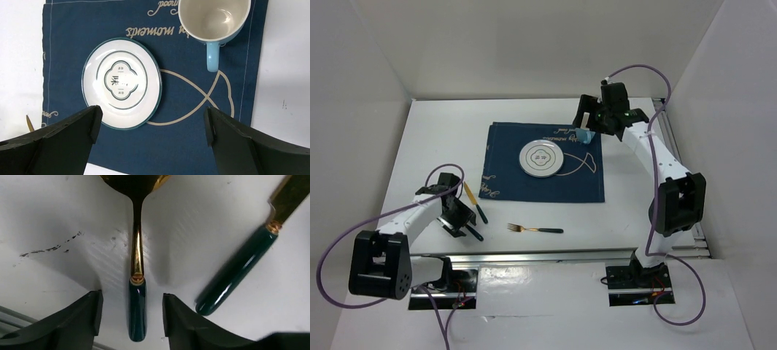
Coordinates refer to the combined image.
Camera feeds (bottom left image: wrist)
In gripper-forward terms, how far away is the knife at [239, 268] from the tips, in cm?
0.9 centimetres.

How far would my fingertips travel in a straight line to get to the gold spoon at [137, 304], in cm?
0.7 centimetres.

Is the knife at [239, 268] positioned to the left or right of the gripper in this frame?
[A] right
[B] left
A

